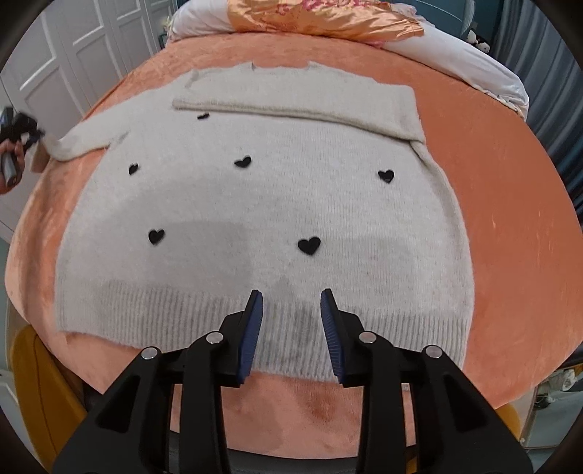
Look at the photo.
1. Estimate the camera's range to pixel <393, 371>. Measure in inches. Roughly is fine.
~2 inches
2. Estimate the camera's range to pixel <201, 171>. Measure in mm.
~218 millimeters
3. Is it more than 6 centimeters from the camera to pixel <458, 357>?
yes
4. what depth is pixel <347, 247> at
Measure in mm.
~186 millimeters
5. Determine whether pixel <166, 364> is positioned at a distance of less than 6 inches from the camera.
yes
